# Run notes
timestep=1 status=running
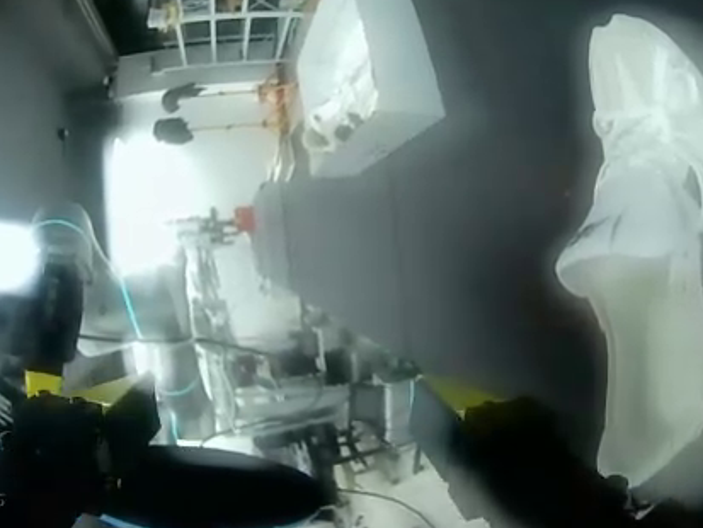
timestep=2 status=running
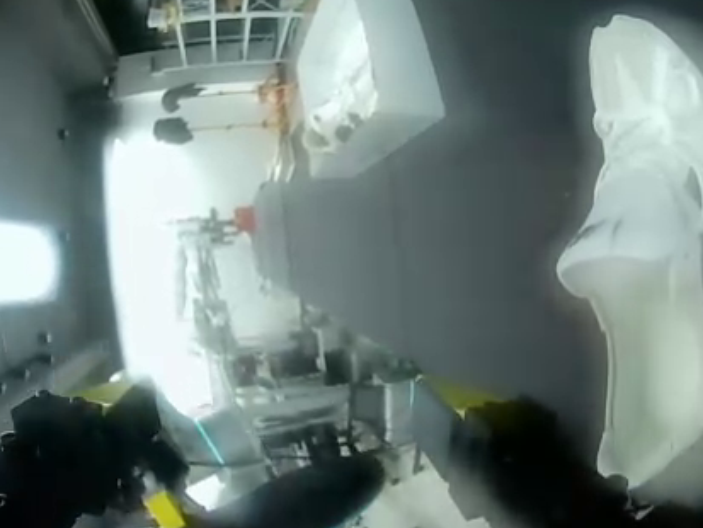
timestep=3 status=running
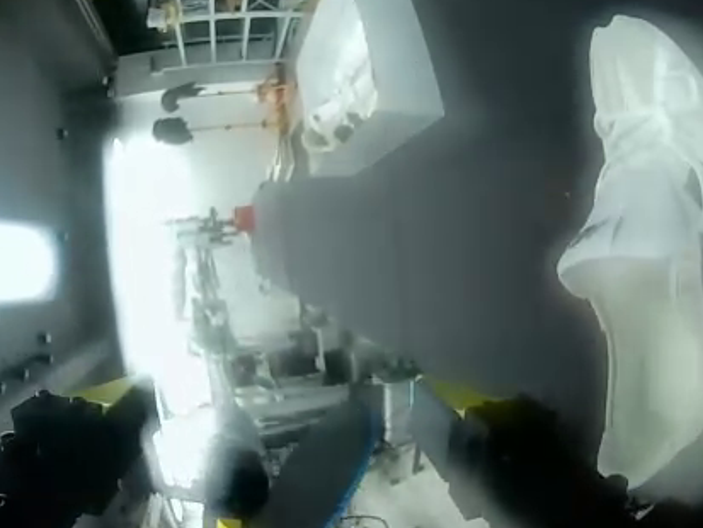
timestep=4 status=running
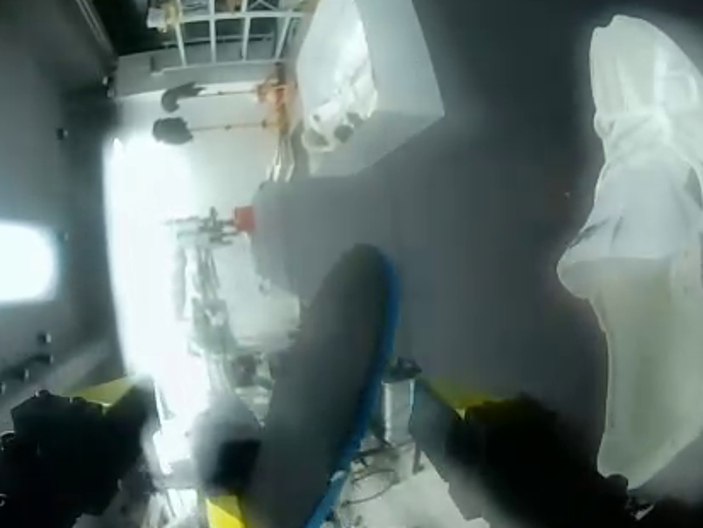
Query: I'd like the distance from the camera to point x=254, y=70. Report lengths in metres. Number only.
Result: 4.53
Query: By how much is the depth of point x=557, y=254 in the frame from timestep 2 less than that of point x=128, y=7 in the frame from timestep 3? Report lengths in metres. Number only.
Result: 3.26
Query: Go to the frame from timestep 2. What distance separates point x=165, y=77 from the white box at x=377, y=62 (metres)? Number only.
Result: 5.20
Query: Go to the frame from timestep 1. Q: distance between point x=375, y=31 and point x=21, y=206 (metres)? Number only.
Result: 4.05
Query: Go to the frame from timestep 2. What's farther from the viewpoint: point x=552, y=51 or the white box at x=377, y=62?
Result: white box at x=377, y=62
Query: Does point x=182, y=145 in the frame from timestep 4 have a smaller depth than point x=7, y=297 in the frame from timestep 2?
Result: No
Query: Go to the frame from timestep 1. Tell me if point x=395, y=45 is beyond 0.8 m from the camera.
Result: No
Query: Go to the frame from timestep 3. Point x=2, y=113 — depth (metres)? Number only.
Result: 1.95
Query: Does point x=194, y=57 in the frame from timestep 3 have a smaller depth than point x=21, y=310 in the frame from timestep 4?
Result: No
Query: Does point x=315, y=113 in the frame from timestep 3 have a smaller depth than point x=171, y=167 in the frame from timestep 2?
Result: Yes
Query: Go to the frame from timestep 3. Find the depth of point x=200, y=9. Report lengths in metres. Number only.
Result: 3.00
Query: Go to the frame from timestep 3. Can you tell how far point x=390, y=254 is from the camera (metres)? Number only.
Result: 0.67
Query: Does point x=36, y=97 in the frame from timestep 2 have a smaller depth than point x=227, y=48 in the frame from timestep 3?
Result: Yes
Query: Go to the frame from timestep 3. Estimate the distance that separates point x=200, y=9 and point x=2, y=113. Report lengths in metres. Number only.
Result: 2.42
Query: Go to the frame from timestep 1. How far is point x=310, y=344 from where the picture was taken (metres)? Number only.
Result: 3.65
